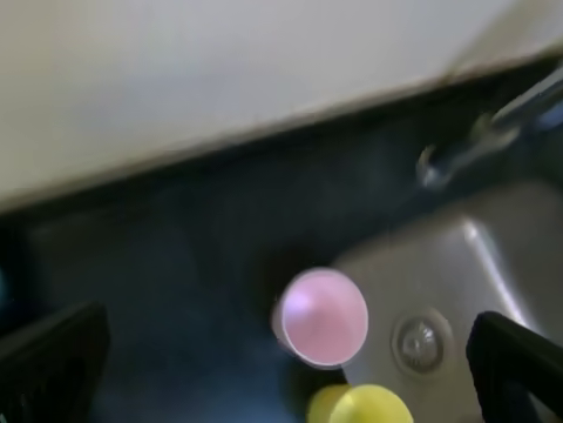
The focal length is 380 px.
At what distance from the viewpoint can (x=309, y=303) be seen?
34.8cm

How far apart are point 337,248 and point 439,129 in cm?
26.8

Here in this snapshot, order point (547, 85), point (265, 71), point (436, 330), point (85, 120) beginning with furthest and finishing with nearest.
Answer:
1. point (436, 330)
2. point (547, 85)
3. point (265, 71)
4. point (85, 120)

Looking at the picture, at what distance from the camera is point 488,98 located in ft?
2.08

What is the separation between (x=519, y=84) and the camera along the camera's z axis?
66.3 cm

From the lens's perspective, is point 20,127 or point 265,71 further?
point 265,71

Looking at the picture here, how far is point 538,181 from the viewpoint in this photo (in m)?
0.61

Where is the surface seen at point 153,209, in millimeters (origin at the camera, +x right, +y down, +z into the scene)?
(-139, -2, 406)

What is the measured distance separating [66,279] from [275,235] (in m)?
0.22

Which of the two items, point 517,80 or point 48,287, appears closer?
point 48,287

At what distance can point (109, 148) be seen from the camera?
0.986 ft

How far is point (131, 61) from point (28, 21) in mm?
61

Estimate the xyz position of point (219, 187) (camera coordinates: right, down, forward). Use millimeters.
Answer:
(-72, -28, 439)

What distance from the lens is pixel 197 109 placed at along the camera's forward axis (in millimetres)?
308

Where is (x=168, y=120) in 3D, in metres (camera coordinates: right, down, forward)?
(-0.092, -0.073, 0.304)

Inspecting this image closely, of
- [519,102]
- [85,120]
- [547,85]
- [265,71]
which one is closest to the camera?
[85,120]

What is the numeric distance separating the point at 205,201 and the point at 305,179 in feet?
0.43

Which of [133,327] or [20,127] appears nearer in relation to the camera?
[20,127]

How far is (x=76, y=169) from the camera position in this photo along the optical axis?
1.001ft

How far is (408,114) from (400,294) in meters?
0.27

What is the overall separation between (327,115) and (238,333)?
259 millimetres

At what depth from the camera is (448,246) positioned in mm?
516

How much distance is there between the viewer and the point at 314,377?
0.40 m
